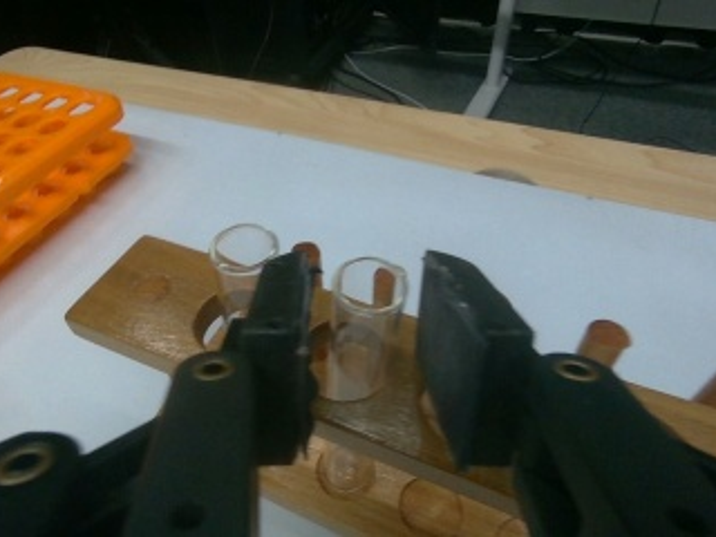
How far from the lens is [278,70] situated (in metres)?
1.501

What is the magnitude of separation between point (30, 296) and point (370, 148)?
0.237 metres

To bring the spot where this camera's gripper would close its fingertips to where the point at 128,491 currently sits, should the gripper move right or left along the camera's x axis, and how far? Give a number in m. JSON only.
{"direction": "left", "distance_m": 0.029}

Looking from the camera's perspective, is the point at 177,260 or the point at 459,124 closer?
the point at 177,260

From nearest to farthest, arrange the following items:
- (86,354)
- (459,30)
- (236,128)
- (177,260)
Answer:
(177,260), (86,354), (236,128), (459,30)

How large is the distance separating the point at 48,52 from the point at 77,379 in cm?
46.4

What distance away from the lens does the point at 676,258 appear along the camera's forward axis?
0.251 metres

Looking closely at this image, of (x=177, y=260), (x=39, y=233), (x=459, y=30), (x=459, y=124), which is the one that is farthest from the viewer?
(x=459, y=30)

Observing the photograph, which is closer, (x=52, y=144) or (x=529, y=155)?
(x=52, y=144)

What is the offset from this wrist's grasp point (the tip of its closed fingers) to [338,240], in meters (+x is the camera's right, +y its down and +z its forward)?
(-0.010, -0.023, 0.149)

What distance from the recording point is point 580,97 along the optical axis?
1.577 m

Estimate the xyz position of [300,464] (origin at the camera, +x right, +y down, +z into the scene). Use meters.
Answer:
(-0.020, 0.067, 0.165)

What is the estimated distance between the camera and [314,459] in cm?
16.5

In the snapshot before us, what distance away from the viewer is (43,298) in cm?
23.6

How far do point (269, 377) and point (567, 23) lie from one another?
2112 millimetres

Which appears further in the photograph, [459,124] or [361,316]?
[459,124]

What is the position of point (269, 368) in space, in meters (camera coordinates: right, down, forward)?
(-0.013, 0.015, 0.073)

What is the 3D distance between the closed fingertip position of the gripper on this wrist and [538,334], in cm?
13.5

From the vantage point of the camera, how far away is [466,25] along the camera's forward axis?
1999 millimetres

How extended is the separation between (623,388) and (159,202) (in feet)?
0.903

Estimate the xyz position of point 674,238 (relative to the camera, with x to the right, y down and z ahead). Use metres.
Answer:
(0.160, -0.015, 0.260)

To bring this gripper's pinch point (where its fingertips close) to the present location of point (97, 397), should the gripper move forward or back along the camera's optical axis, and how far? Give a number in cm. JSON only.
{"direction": "forward", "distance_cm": 8.6}

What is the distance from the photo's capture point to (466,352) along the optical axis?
0.250 ft

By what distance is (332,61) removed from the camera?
1.730 meters

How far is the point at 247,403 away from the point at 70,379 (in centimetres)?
18.4

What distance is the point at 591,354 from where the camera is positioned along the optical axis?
131 millimetres

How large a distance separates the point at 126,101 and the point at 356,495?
391 mm
